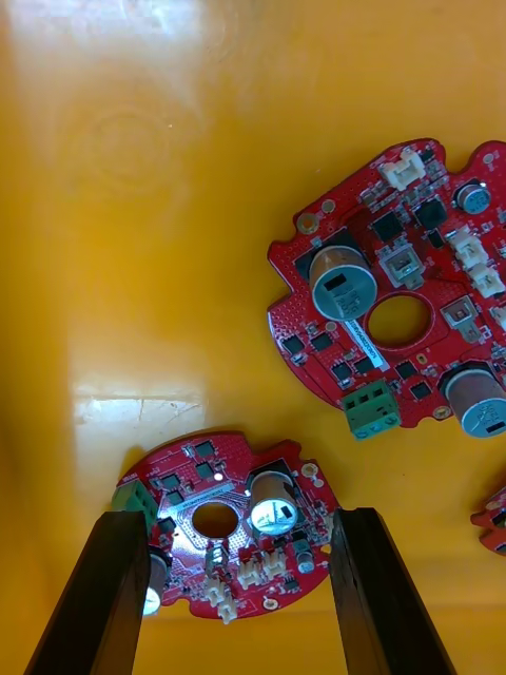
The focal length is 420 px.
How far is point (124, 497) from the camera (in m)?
0.147
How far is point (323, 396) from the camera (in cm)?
14.2
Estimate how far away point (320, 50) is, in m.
0.098
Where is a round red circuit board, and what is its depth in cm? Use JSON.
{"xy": [227, 527], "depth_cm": 16.7}
